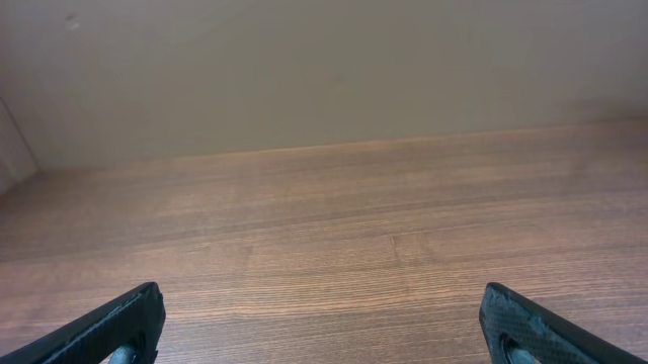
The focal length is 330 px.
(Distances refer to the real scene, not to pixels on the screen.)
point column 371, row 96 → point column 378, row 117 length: 4.3cm
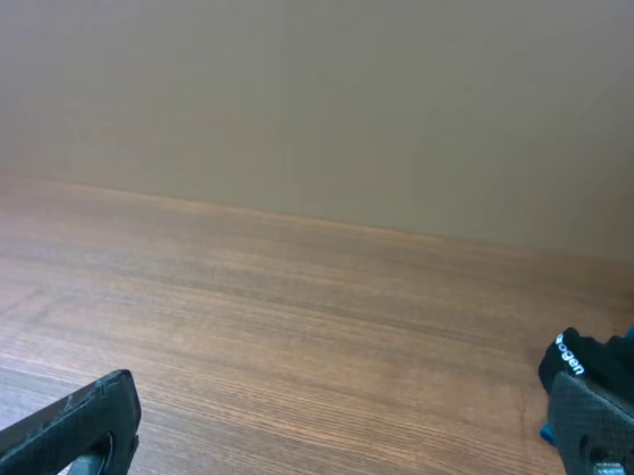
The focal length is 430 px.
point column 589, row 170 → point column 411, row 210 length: 23.5cm
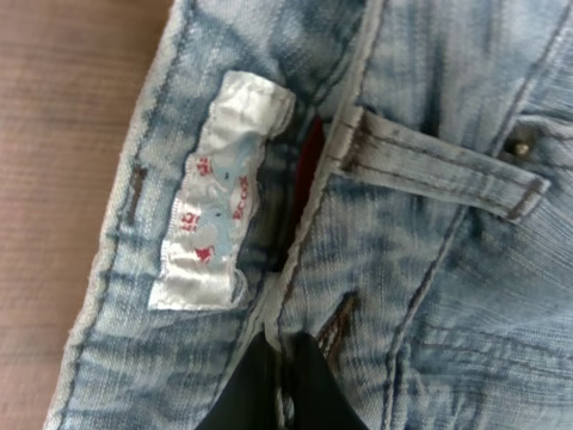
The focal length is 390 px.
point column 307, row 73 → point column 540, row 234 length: 10.0cm
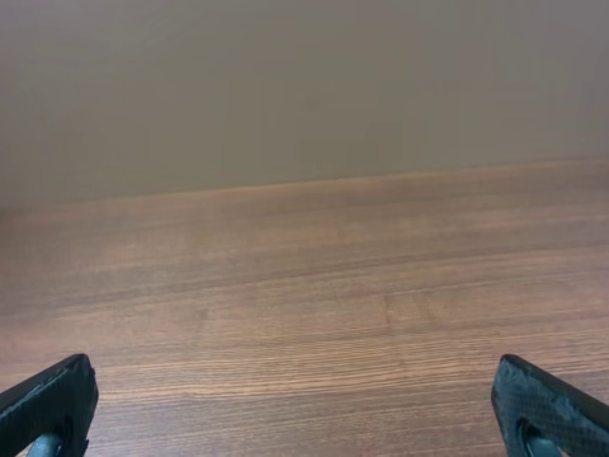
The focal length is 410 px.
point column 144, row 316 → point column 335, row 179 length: 34.7cm
